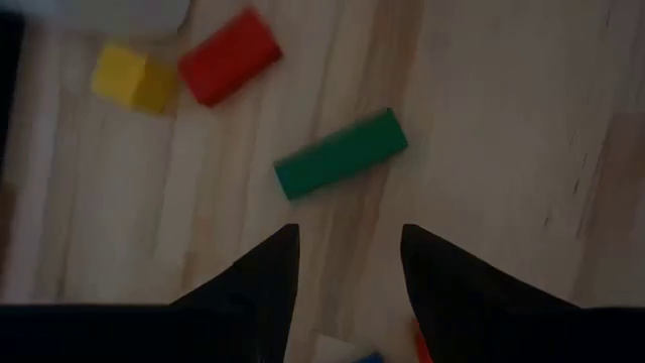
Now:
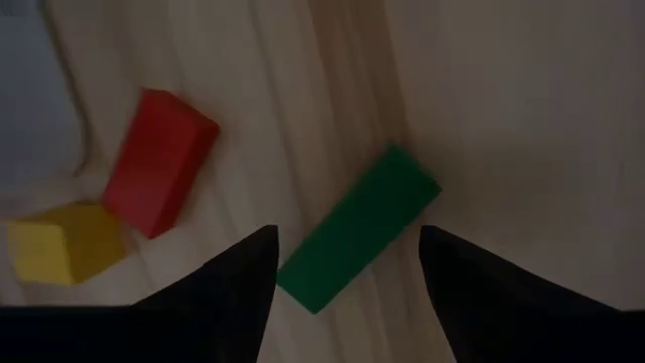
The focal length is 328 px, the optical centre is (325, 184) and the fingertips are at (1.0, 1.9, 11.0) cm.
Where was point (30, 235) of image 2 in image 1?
[121, 59]
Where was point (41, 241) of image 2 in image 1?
[127, 66]
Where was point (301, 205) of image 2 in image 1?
[315, 125]
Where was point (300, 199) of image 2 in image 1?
[316, 119]
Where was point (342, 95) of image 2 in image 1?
[371, 70]
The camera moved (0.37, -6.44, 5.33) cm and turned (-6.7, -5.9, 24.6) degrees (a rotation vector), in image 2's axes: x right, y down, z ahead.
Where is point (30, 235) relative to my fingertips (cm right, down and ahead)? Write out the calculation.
In image 1: (121, 59)
Lens distortion: small
Corrected for the turn = (121, 59) rotated by (6.7, 5.9, -24.6) degrees = (119, 113)
Disparity in y = 113 − 235 = -122 px
Pixels from centre = 113 − 184 = -71 px
Depth = (focal length × move down − pixels from centre × move ahead) ÷ disparity = (328 × (-6.44) − (-71) × 5.33) ÷ (-122) = (-2112.32 − (-378.43)) ÷ (-122) = -1733.89 ÷ (-122) = 14.2 cm
Right of the camera ≈ -13.0 cm
Down from the camera ≈ 2.2 cm
From the fingertips = (right, down, depth) − fingertips = (-13.0, 2.2, 14.2) − (1.0, 1.9, 11.0) = (-14.0, 0.3, 3.2) cm
Is that point where the fingertips would close? no
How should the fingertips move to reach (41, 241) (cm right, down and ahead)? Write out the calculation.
In image 1: (127, 66)
Lens distortion: small
Corrected for the turn = (127, 66) rotated by (6.7, 5.9, -24.6) degrees = (127, 116)
Disparity in y = 116 − 241 = -125 px
Pixels from centre = 116 − 184 = -68 px
Depth = (focal length × move down − pixels from centre × move ahead) ÷ disparity = (328 × (-6.44) − (-68) × 5.33) ÷ (-125) = (-2112.32 − (-362.44)) ÷ (-125) = -1749.88 ÷ (-125) = 14.0 cm
Right of the camera ≈ -12.3 cm
Down from the camera ≈ 2.5 cm
From the fingertips = (right, down, depth) − fingertips = (-12.3, 2.5, 14.0) − (1.0, 1.9, 11.0) = (-13.3, 0.6, 3.0) cm
Is that point where the fingertips would close? no
